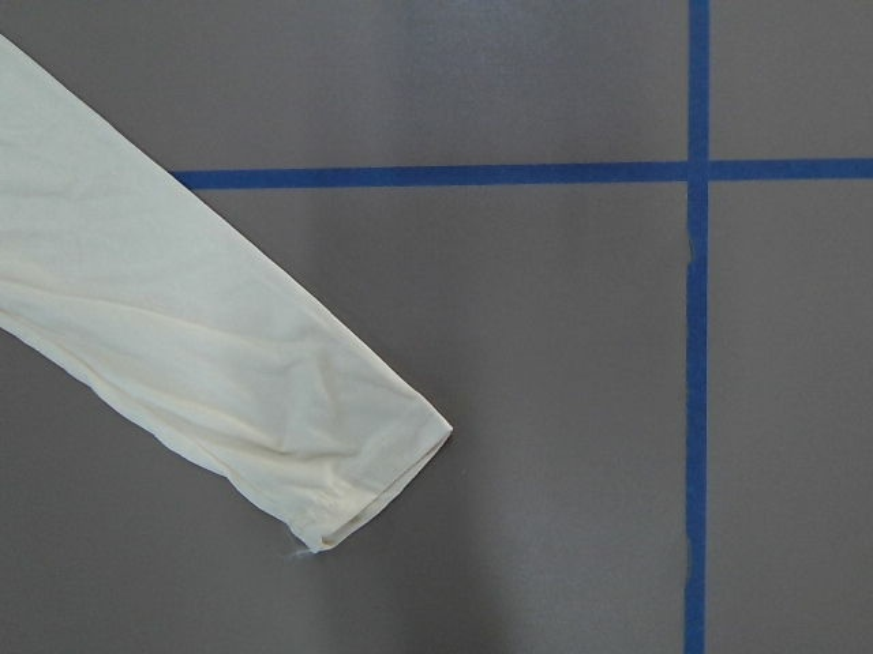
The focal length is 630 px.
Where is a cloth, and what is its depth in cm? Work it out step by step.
Location: (128, 282)
Opposite edges: (95, 391), (231, 228)
Size in the image = sqrt((231 - 95)^2 + (391 - 228)^2) = 212 px
True size: about 11.3 cm
Depth = focal length * true size / size in the image = 630 * 11.3 / 212 = 33.6 cm
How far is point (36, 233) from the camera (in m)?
0.34
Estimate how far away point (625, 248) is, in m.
0.32
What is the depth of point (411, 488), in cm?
32.7
